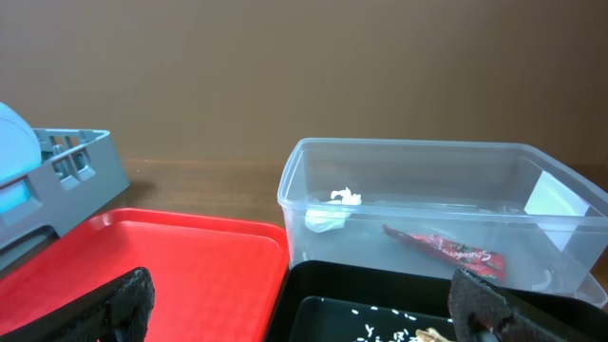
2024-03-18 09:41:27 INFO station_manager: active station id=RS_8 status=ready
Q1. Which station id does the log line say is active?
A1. The active station id is RS_8.

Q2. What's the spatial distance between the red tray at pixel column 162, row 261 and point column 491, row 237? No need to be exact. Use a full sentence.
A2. Measured in 3D, the distance from the red tray at pixel column 162, row 261 to point column 491, row 237 is 36 centimeters.

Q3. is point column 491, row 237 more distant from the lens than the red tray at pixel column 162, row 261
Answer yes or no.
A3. no

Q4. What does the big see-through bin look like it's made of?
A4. Clear plastic

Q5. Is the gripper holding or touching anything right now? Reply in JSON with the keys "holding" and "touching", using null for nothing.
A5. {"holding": null, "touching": null}

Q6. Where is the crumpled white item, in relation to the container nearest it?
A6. The crumpled white item is inside the clear bin.

